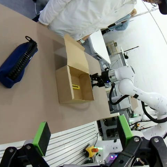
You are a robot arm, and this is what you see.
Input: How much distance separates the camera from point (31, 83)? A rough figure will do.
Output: 51 cm
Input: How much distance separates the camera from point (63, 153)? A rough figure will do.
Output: 71 cm
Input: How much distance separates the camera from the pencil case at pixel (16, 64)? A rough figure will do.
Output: 36 cm
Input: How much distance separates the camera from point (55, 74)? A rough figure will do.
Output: 67 cm
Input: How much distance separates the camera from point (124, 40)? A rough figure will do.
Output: 451 cm
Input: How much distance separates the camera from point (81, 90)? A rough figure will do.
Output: 86 cm
